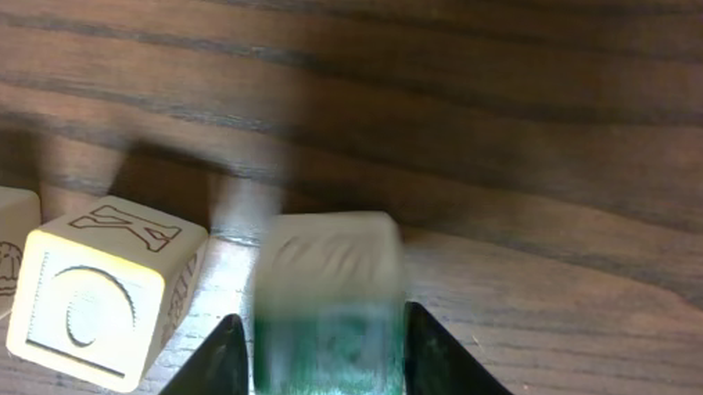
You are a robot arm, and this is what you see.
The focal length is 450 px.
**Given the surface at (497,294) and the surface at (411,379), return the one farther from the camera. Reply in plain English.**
The surface at (497,294) is farther.

